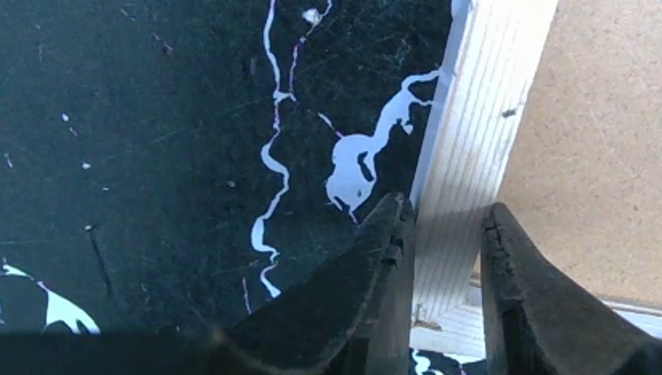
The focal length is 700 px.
What depth does the camera see the spot at pixel (375,139) at?
[1] 0.159 meters [2] 0.073 meters
[1]
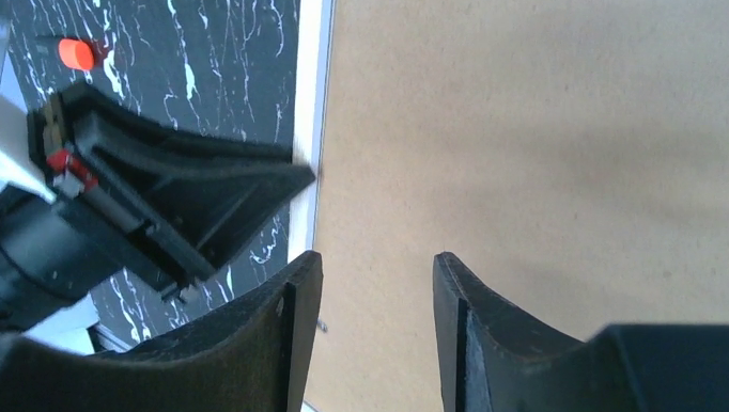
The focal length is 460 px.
What depth does the camera see the spot at pixel (47,189) at?
[1] 0.091 meters [2] 0.188 meters [3] 0.390 meters [4] 0.805 meters
[2]
